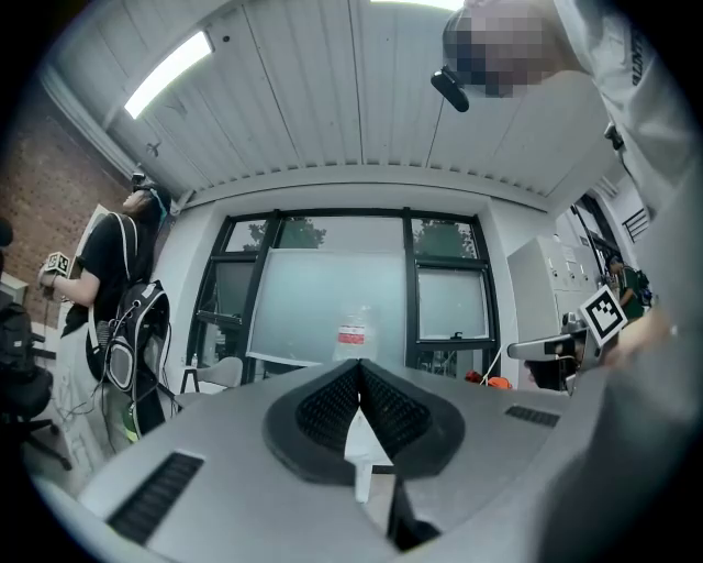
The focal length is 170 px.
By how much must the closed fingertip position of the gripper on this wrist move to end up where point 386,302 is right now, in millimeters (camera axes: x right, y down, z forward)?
(293, 173, 1488)

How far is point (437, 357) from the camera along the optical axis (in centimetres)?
158.1

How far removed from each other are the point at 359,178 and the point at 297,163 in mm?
779

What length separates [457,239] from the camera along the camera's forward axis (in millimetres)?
1821

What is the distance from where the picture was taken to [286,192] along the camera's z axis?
1789 mm

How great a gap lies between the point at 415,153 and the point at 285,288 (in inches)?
80.55

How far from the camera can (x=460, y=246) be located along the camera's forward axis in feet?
5.857

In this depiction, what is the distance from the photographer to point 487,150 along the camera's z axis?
1212 mm

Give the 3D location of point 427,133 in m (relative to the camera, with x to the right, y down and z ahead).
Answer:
(0.708, -1.432, 1.231)

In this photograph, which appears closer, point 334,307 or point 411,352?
point 411,352

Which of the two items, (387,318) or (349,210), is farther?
(349,210)

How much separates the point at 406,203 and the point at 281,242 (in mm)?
1616

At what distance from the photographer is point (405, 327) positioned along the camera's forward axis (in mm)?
1497

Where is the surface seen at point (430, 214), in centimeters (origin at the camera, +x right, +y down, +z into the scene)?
(92.3, -80.3, 187.6)

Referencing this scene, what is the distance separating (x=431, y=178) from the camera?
160.2cm

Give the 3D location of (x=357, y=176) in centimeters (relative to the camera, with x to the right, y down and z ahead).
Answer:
(2.4, -114.9, 166.9)

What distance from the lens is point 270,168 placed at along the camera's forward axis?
1.715 meters

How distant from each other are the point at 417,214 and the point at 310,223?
1.356 meters

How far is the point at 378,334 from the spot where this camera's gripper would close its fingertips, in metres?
0.912

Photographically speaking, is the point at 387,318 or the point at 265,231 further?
the point at 265,231

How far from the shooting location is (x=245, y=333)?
1535mm

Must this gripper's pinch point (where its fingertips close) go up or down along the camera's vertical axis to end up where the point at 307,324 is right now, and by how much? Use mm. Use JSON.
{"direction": "down", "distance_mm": 399}

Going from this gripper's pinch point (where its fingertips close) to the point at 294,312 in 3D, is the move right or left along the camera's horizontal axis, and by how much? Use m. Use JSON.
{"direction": "left", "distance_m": 0.632}

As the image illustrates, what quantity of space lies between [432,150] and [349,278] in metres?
1.643

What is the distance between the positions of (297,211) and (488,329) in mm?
2637
